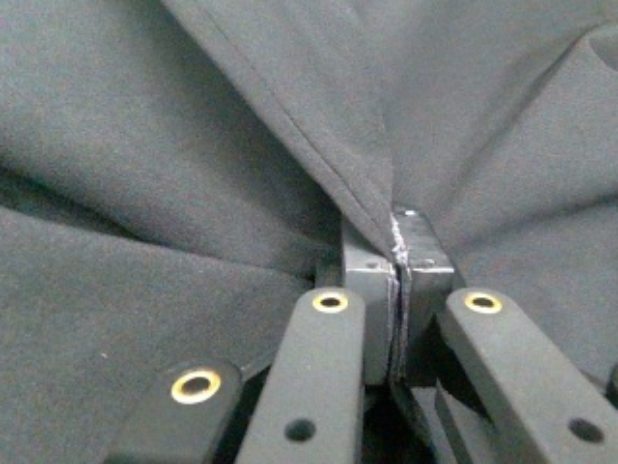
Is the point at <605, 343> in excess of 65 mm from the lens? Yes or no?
yes
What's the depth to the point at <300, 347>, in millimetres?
It's about 67 mm away.
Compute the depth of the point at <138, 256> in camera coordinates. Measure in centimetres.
Depth: 10.5 cm.
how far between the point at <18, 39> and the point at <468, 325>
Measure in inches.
roughly 4.9 in
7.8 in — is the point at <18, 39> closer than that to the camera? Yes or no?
yes
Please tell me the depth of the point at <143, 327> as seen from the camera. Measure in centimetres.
Roughly 10.0 cm from the viewpoint.
